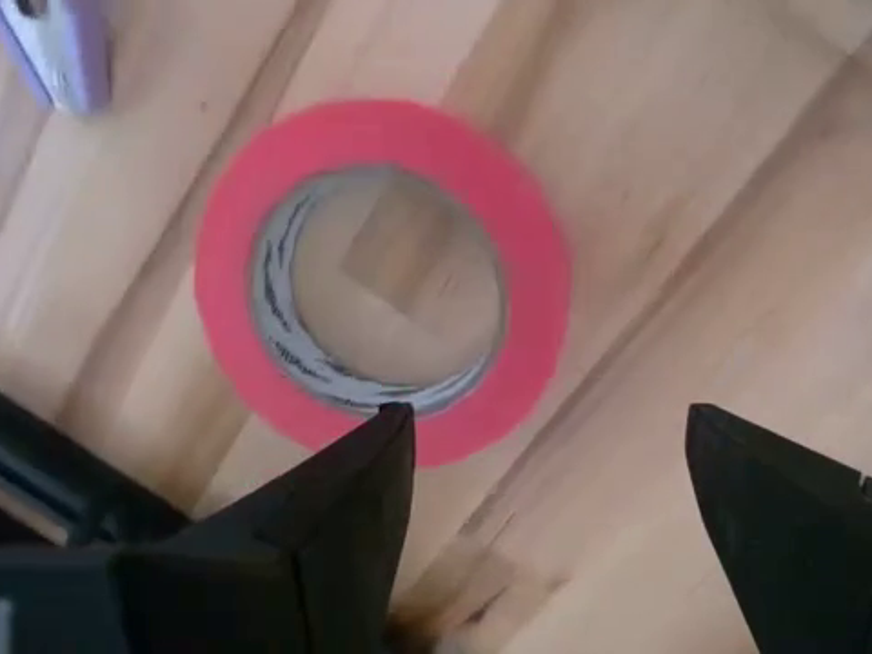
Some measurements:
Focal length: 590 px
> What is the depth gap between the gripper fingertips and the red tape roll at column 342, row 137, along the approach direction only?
About 86 mm.
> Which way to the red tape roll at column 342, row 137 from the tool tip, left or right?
Left, judging by the image.
